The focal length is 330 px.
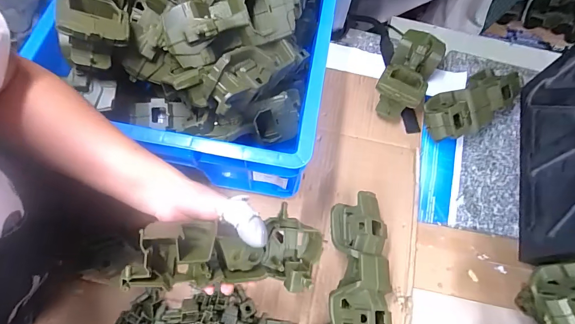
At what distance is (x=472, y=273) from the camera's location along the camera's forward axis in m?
0.50

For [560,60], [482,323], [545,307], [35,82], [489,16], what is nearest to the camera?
[35,82]

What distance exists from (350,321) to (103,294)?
1.121ft

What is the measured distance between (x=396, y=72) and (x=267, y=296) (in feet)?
1.37

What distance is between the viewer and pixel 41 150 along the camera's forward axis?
30.4 cm

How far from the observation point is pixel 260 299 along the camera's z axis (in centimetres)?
47.6

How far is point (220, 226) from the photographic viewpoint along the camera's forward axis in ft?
1.04

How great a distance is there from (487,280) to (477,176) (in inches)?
6.67

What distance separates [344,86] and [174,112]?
0.31m

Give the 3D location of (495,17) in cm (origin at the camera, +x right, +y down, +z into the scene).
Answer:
(72.6, -50.2, 116.3)

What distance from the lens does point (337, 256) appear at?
1.617 feet

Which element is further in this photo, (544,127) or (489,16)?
(489,16)

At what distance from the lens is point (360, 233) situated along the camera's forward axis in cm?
44.1

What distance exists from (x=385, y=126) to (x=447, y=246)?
22.0cm

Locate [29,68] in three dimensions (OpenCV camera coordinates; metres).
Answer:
(-0.245, -0.089, 0.309)

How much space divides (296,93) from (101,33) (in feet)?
0.86

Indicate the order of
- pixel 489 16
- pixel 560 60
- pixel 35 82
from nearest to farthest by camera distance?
pixel 35 82 → pixel 560 60 → pixel 489 16

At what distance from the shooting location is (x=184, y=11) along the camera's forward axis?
0.42 metres

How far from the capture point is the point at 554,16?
1.28 m

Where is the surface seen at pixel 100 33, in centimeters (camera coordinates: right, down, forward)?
(-22.1, -15.1, 38.5)

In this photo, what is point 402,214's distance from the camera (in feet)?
1.72

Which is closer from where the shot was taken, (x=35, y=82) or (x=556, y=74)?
(x=35, y=82)

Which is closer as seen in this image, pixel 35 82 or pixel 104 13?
pixel 35 82
